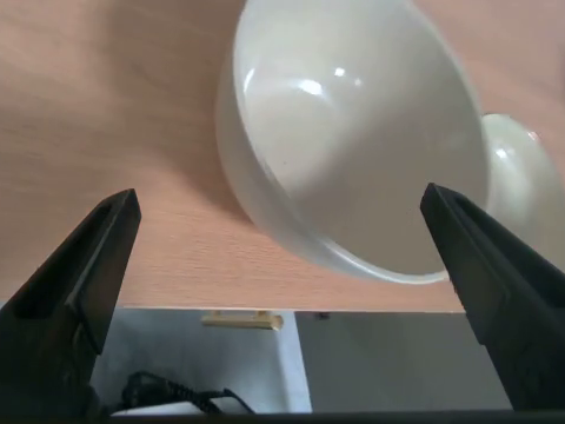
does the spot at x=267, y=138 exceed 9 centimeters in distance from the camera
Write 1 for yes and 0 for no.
1

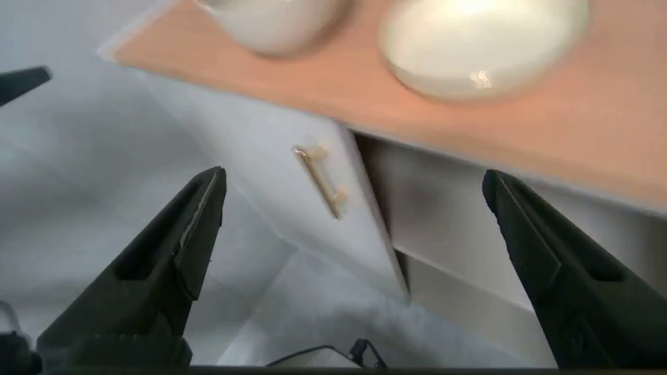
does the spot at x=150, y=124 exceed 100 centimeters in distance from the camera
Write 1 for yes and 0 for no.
0

